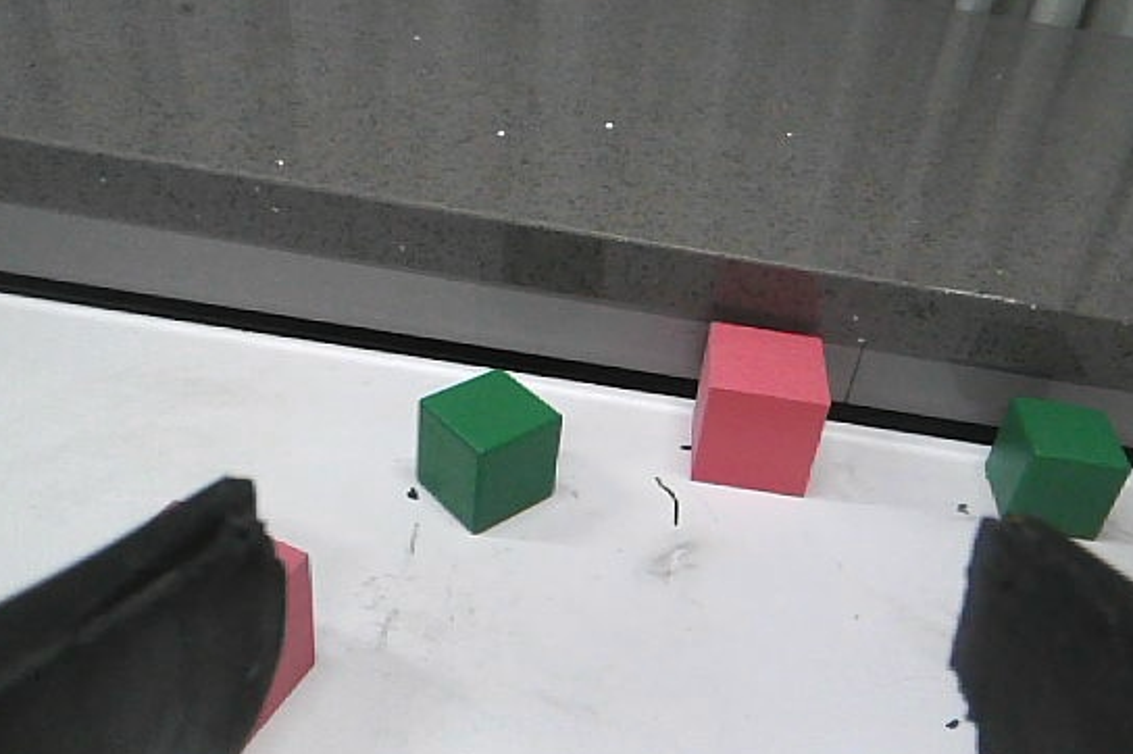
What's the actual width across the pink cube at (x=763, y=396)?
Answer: It measures about 0.061 m.
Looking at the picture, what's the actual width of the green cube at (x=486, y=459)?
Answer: roughly 0.074 m
